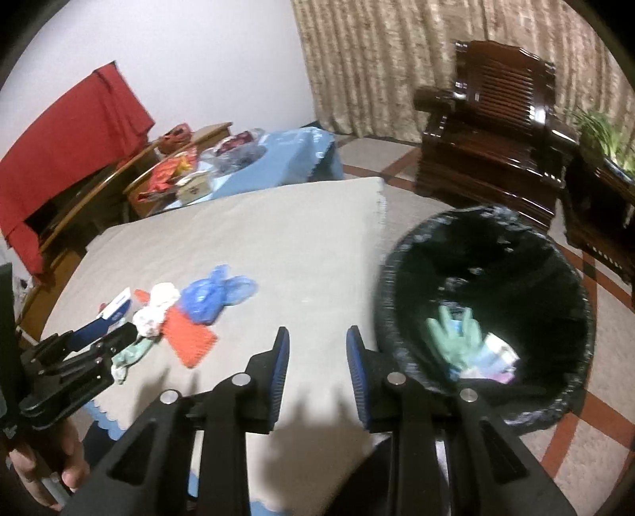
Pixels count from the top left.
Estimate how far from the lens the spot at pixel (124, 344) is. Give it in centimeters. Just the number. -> 15.0
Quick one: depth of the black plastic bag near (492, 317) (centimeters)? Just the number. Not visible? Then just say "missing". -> 34.4
